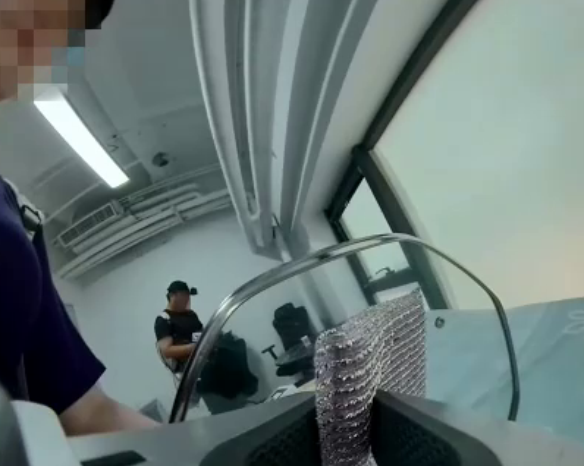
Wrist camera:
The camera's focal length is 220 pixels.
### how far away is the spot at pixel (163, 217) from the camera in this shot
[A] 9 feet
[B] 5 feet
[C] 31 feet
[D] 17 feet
[A] 9 feet

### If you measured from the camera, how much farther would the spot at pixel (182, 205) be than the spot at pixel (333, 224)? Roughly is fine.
2 feet

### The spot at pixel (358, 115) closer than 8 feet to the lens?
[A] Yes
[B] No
[A] Yes

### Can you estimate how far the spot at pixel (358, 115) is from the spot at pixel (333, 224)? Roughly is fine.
4 feet

